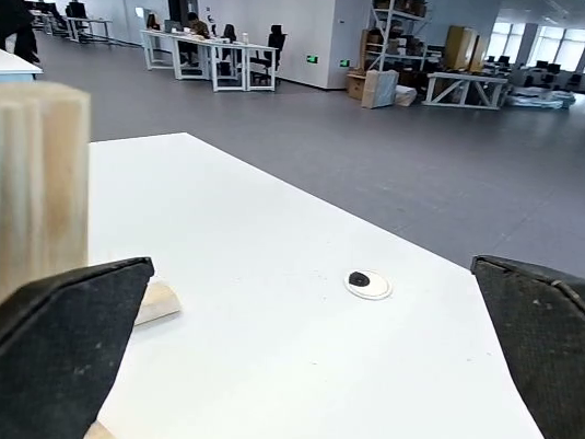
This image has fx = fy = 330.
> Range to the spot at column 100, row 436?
19.3 centimeters
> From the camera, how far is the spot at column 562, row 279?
6.5 centimeters
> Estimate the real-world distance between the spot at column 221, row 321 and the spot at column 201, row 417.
10.0 centimeters
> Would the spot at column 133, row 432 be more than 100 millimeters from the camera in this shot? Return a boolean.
True
